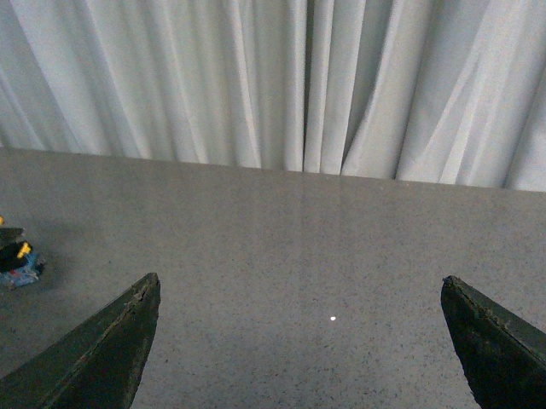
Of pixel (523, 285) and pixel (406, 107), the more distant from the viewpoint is pixel (406, 107).
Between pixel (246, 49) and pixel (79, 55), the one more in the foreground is pixel (246, 49).
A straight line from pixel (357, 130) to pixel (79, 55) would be 56.5 centimeters long.
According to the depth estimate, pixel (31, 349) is 35.2 centimeters from the camera.
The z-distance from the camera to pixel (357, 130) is 59.3 centimeters.
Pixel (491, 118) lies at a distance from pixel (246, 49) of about 41.8 centimeters.
